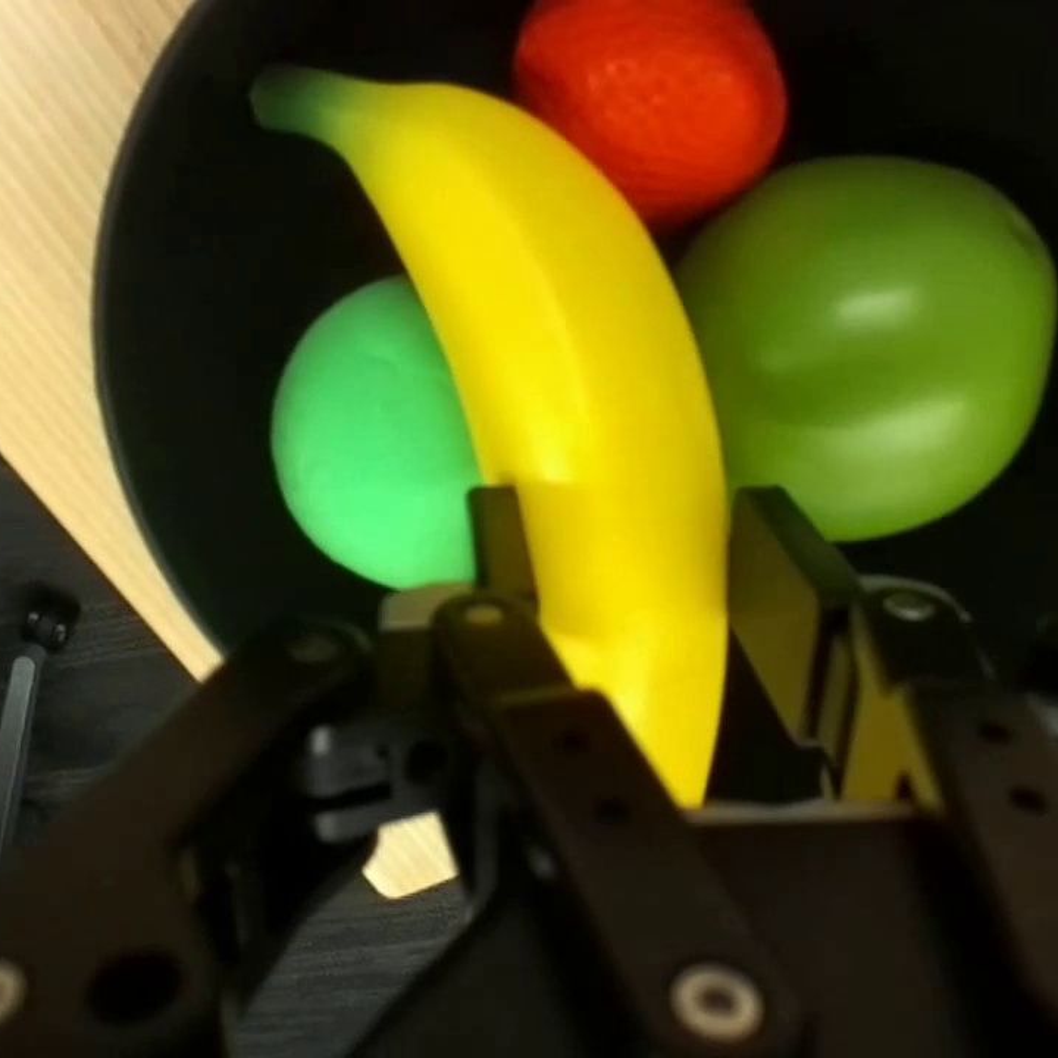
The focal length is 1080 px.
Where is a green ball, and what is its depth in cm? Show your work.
Pixel: (866, 276)
Edges: (834, 159), (931, 521)
Span in the image = sqrt((931 - 834)^2 + (521 - 159)^2) = 375 px
Real span ≈ 6.9 cm
Distance = focal length * real span / span in the image = 1080 * 6.9 / 375 = 19.9 cm
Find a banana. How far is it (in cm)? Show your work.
Pixel: (520, 237)
Edges: (473, 442), (687, 322)
Span in the image = sqrt((687 - 473)^2 + (442 - 322)^2) = 245 px
Real span ≈ 3.8 cm
Distance = focal length * real span / span in the image = 1080 * 3.8 / 245 = 16.8 cm
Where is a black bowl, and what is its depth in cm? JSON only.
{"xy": [1017, 90], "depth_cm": 18.8}
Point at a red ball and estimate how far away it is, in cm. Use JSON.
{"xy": [651, 78], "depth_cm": 19.0}
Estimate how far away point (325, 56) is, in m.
0.201
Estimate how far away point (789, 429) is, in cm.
19.6
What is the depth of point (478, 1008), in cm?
7.8
